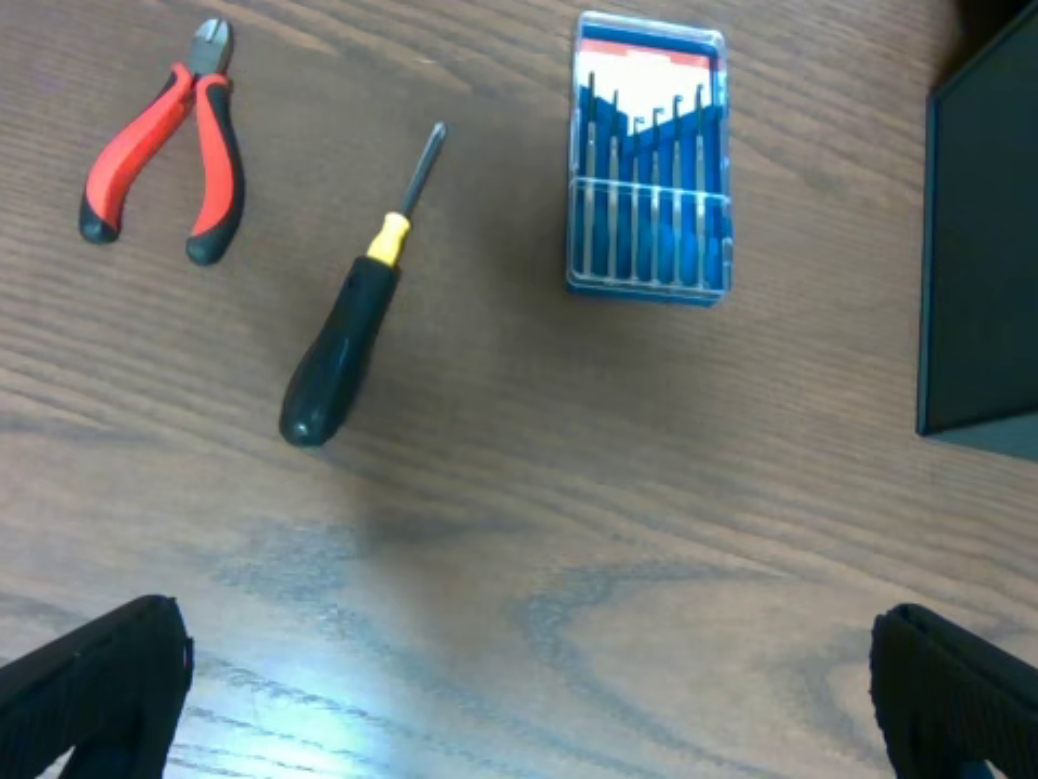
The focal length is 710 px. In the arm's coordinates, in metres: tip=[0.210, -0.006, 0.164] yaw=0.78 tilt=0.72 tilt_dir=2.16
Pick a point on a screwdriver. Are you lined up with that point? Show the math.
Screwdriver: pixel (323, 388)
Spot straight below the gripper: (452, 594)
Gap right in the image ≈ -0.051 m
Gap up in the image ≈ 0.073 m
Image right, in the arm's axes = (cos(yaw), sin(yaw)) = (cos(0.78), sin(0.78)) = (0.711, 0.703)
Image up, in the arm's axes = (-sin(yaw), cos(yaw)) = (-0.703, 0.711)
Move = gap right × image right + gap up × image up = -0.051 × (0.711, 0.703) + 0.073 × (-0.703, 0.711) = (-0.088, 0.016) m
Goal = tip + move = (0.210, -0.006) + (-0.088, 0.016) = (0.122, 0.010) m
Distance to move = √((-0.088)² + 0.016²) = 0.089 m
Lined up (within 0.02 m)? 0.089 ≥ 0.02, so no
